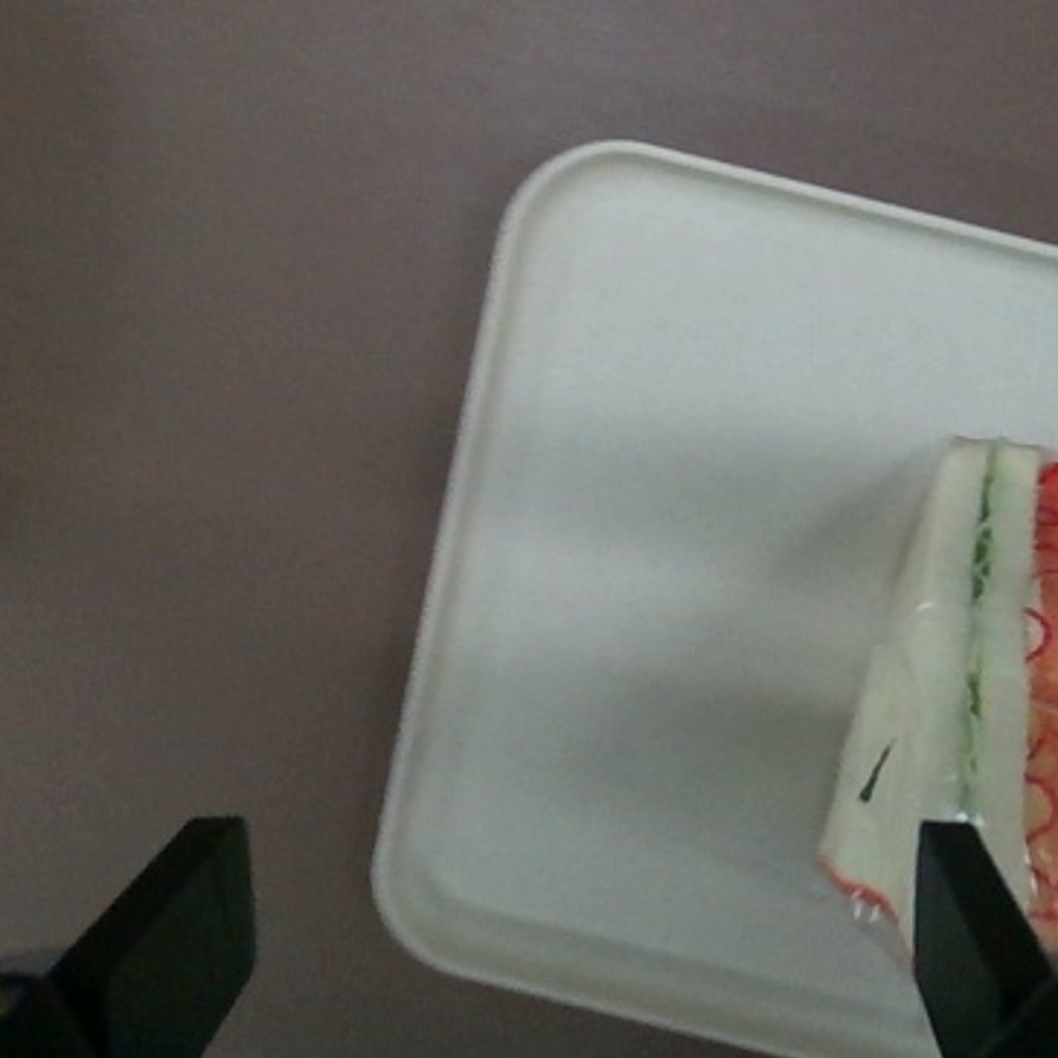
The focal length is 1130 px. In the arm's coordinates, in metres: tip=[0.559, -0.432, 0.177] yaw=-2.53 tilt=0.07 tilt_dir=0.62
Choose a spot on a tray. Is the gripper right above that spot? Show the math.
Tray: at (669, 606)
Spot straight below the gripper: (672, 549)
Offset right in the image ≈ 0.000 m
Offset up in the image ≈ -0.018 m
Image right, in the arm's axes = (cos(yaw), sin(yaw)) = (cos(-2.53), sin(-2.53)) = (-0.819, -0.574)
Image up, in the arm's axes = (-sin(yaw), cos(yaw)) = (0.574, -0.819)
Move = offset right × image right + offset up × image up = 0.000 × (-0.819, -0.574) + (-0.018) × (0.574, -0.819) = (-0.010, 0.015) m
New position = tip + move = (0.559, -0.432) + (-0.010, 0.015) = (0.549, -0.417) m
Length of the move = √((-0.010)² + 0.015²) = 0.018 m
Lined up (within 0.02 m)? 0.018 < 0.02, so yes
